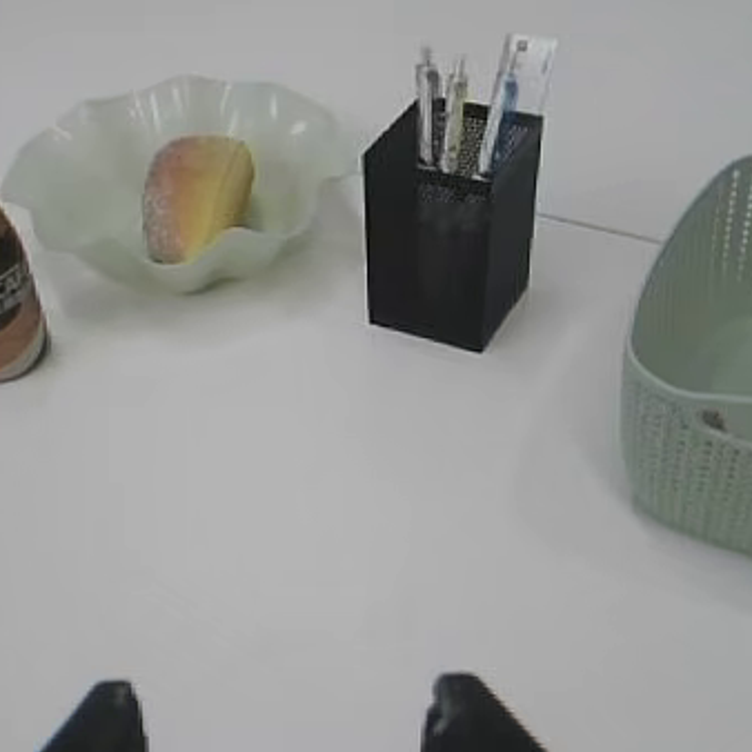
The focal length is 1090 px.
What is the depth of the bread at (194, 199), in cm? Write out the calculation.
Real size ≈ 6.6 cm
Edge pixels: (143, 199), (248, 199)
Apparent size = 248 − 143 = 105 px
Depth = focal length × real size / apparent size = 1090 × 6.6 / 105 = 68.5 cm
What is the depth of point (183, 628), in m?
0.50
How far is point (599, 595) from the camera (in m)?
0.49
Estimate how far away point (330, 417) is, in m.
0.59
